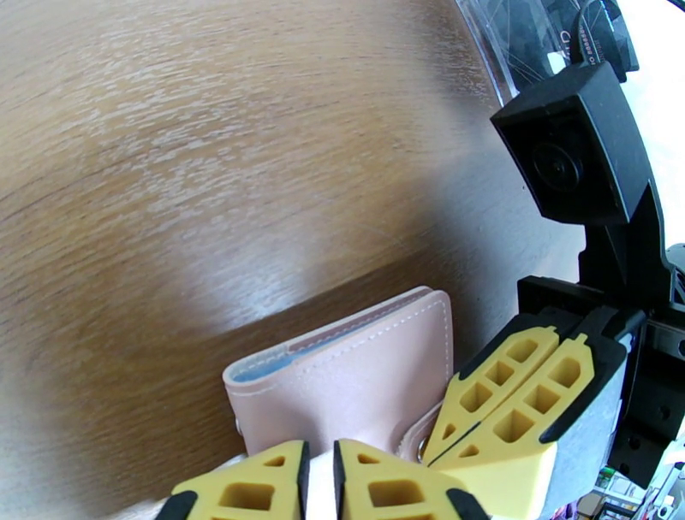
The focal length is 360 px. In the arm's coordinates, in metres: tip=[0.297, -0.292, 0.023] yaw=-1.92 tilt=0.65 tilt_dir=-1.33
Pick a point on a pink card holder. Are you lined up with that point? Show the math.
Pink card holder: pixel (365, 378)
Going straight down, the gripper lands at: (332, 443)
Gap right in the picture ≈ 0.010 m
Gap up in the picture ≈ 0.017 m
Picture right, in the arm's axes = (cos(yaw), sin(yaw)) = (cos(-1.92), sin(-1.92)) = (-0.342, -0.940)
Picture up, in the arm's axes = (-sin(yaw), cos(yaw)) = (0.940, -0.342)
Move = gap right * picture right + gap up * picture up = 0.010 * (-0.342, -0.940) + 0.017 * (0.940, -0.342) = (0.013, -0.015) m
New position = tip + move = (0.297, -0.292) + (0.013, -0.015) = (0.310, -0.307) m
Distance to move = sqrt(0.013^2 + (-0.015)^2) = 0.01985 m
Lined up (within 0.02 m)? 0.01985 < 0.02, so yes
